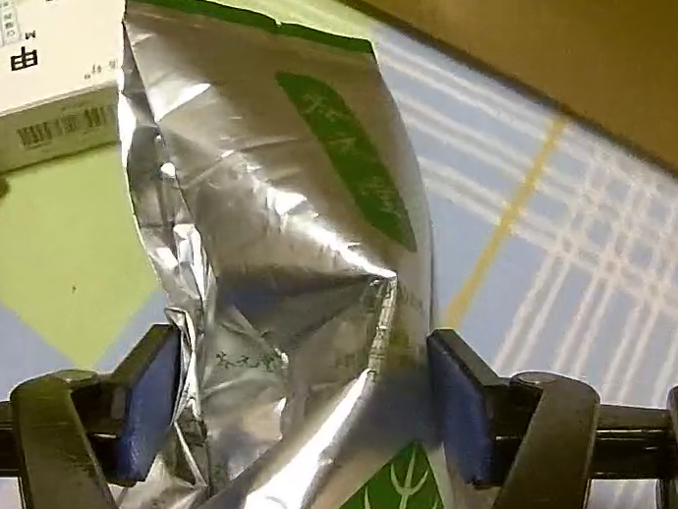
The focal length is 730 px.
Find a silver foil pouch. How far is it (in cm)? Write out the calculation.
Pixel: (268, 160)
Edges: (156, 269), (430, 269)
Size in the image = 430 - 156 = 274 px
Actual size ~ 4.9 cm
Distance from the camera = focal length * actual size / size in the image = 730 * 4.9 / 274 = 13.1 cm
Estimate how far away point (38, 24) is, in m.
0.214
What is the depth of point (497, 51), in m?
0.218
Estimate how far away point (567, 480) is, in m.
0.068
